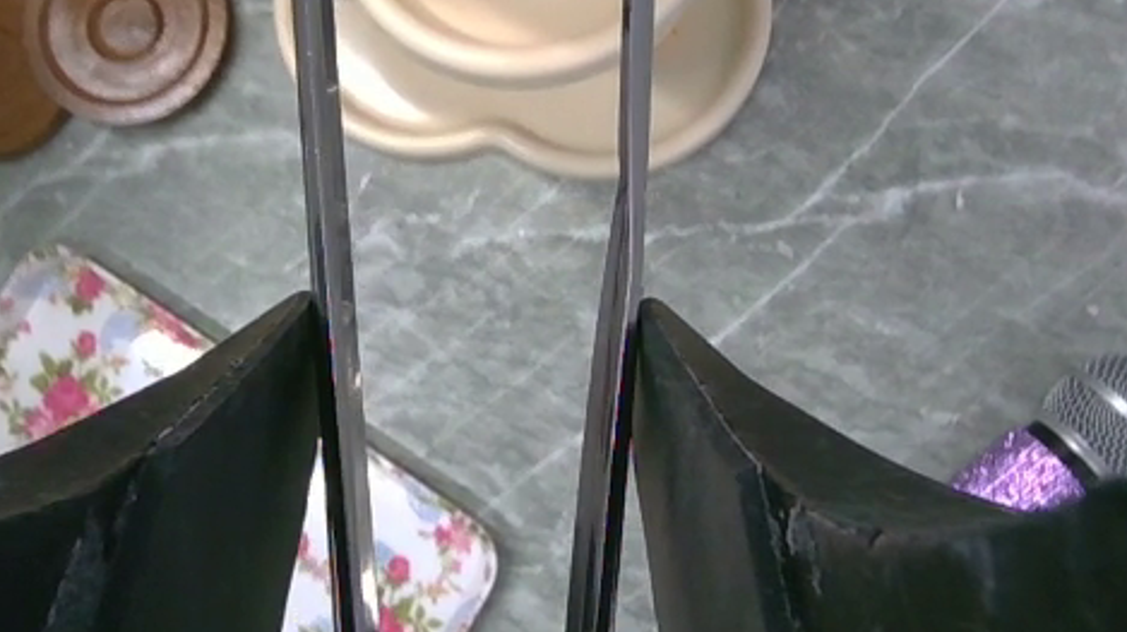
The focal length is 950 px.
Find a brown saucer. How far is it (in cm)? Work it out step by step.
Position in the image: (130, 22)
Opposite edges: (27, 25), (229, 25)
Span in pixels = 229 - 27 = 202 px
Physical span ≈ 11.1 cm
Depth = focal length × physical span / span in pixels = 950 × 11.1 / 202 = 52.2 cm
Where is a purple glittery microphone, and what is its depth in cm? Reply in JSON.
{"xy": [1111, 419], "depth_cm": 38.6}
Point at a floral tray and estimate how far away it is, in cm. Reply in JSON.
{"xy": [70, 337], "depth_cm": 50.2}
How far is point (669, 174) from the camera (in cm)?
46.7
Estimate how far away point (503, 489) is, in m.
0.465
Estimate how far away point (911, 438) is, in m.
0.440
